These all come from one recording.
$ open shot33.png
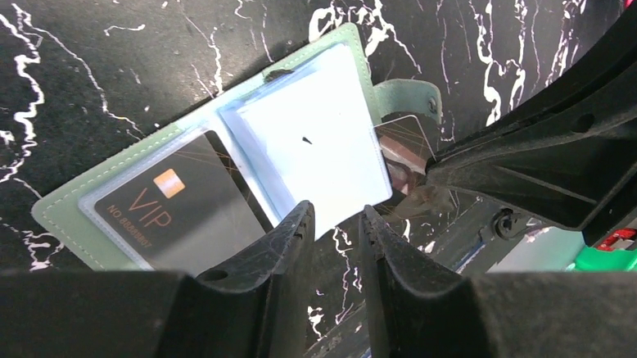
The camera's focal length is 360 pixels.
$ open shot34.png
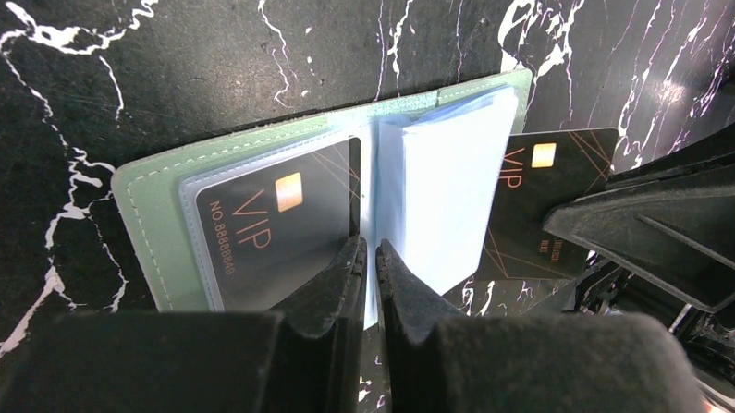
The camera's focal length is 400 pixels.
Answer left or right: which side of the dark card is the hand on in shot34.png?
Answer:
left
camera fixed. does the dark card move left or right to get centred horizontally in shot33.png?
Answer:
right
